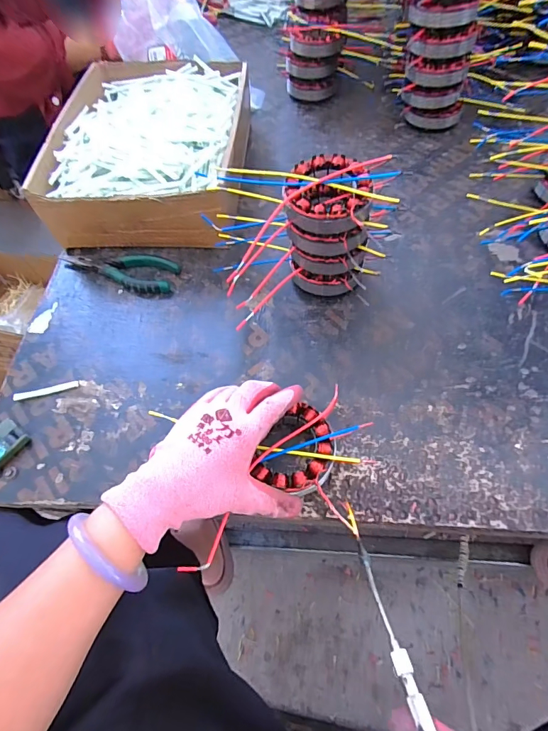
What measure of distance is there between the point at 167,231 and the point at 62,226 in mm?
130

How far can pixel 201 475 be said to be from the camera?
0.289m

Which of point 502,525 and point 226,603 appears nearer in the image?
point 502,525

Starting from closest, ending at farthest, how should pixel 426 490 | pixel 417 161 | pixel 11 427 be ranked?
1. pixel 426 490
2. pixel 11 427
3. pixel 417 161

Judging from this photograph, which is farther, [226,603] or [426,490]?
[226,603]

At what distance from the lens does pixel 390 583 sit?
0.799 m

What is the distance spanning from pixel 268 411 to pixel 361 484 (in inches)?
4.53

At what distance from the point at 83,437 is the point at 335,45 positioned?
69.2 centimetres

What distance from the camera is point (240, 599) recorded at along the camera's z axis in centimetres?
81.7

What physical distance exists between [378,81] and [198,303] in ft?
1.827

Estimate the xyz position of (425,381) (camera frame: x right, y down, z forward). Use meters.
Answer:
(0.156, 0.016, 0.415)

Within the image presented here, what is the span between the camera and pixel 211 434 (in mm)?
306

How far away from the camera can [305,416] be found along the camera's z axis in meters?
0.374

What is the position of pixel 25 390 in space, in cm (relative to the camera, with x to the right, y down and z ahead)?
(-26.9, 2.7, 43.4)

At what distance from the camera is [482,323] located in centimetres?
44.8

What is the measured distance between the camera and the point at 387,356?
0.434m

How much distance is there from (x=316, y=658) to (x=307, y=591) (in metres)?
0.110

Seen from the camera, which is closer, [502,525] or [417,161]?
[502,525]

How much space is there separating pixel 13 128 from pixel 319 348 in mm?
852

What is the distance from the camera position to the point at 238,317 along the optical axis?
1.547 feet

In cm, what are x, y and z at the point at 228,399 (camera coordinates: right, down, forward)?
(-3.8, 2.9, 33.8)

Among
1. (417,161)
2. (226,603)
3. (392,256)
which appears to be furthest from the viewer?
(226,603)

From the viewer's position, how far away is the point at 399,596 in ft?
2.583
